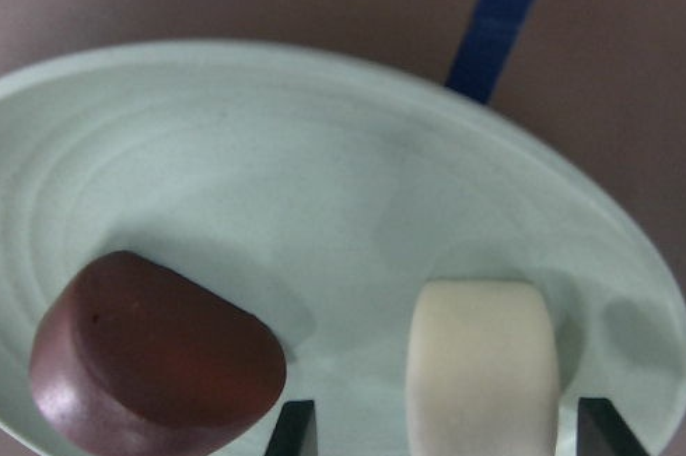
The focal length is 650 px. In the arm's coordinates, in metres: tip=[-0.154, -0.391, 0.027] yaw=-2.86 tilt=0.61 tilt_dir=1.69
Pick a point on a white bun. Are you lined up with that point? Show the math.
White bun: pixel (482, 386)
Where the gripper would land if it went straight down: (444, 431)
Offset right in the image ≈ 0.008 m
Offset up in the image ≈ 0.021 m
Image right, in the arm's axes = (cos(yaw), sin(yaw)) = (cos(-2.86), sin(-2.86)) = (-0.961, -0.278)
Image up, in the arm's axes = (-sin(yaw), cos(yaw)) = (0.278, -0.961)
Move = offset right × image right + offset up × image up = 0.008 × (-0.961, -0.278) + 0.021 × (0.278, -0.961) = (-0.002, -0.022) m
Goal = tip + move = (-0.154, -0.391) + (-0.002, -0.022) = (-0.156, -0.413) m
Length of the move = √((-0.002)² + (-0.022)²) = 0.022 m
Lined up (within 0.02 m)? 0.022 ≥ 0.02, so no
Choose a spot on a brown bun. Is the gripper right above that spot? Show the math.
Brown bun: pixel (153, 361)
Where the gripper would land if it went straight down: (444, 431)
Offset right in the image ≈ -0.071 m
Offset up in the image ≈ 0.017 m
Image right, in the arm's axes = (cos(yaw), sin(yaw)) = (cos(-2.86), sin(-2.86)) = (-0.961, -0.278)
Image up, in the arm's axes = (-sin(yaw), cos(yaw)) = (0.278, -0.961)
Move = offset right × image right + offset up × image up = -0.071 × (-0.961, -0.278) + 0.017 × (0.278, -0.961) = (0.073, 0.003) m
Goal = tip + move = (-0.154, -0.391) + (0.073, 0.003) = (-0.081, -0.388) m
Length of the move = √(0.073² + 0.003²) = 0.073 m
Lined up (within 0.02 m)? 0.073 ≥ 0.02, so no
